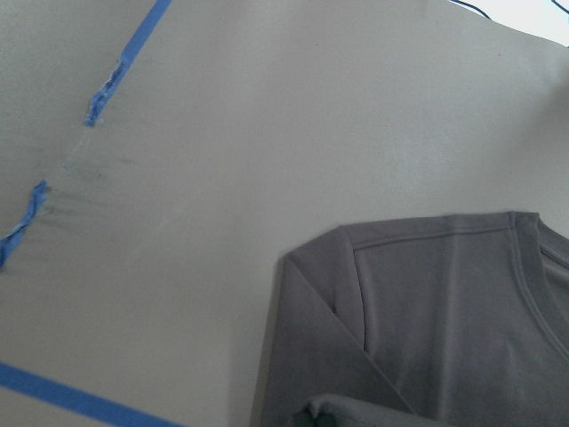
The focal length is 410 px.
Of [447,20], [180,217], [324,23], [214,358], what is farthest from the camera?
[447,20]

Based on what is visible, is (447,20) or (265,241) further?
(447,20)

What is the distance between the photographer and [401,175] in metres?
0.303

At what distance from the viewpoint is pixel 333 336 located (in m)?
0.248

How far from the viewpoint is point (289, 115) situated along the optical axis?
0.986ft

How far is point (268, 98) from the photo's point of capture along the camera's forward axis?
30.2cm

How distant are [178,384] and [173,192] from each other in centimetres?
11.3

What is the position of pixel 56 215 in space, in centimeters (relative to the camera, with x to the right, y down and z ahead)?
(-13.3, 0.0, 24.0)

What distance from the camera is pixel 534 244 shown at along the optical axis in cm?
30.7

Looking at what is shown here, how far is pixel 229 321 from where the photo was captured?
0.786 feet

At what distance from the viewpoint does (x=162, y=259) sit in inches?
9.60

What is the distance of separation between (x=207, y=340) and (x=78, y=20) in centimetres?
23.8

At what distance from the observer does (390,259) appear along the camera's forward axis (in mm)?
276

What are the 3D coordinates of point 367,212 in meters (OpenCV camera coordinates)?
(0.057, -0.003, 0.286)

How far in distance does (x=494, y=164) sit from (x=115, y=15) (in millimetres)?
308

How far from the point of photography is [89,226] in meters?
0.242

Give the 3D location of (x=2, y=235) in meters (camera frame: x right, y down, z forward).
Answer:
(-0.157, 0.011, 0.229)

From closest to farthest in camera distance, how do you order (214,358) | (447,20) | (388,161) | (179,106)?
(214,358), (179,106), (388,161), (447,20)

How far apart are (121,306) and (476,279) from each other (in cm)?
23.0

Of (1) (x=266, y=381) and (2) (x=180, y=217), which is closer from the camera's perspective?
(1) (x=266, y=381)

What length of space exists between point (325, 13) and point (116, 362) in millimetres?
303

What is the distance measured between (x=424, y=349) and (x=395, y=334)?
2.1 cm

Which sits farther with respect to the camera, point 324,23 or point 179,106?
point 324,23
